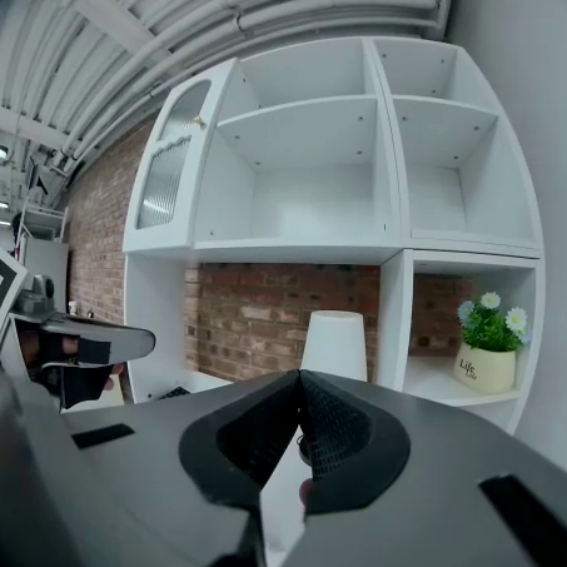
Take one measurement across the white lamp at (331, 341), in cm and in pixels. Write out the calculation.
True size ≈ 12.1 cm
Edge pixels: (307, 337), (365, 347)
Size in pixels = √((365 − 307)² + (347 − 337)²) = 59 px
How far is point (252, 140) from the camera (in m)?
0.440
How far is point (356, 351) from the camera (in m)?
0.352
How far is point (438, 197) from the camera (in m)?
0.466
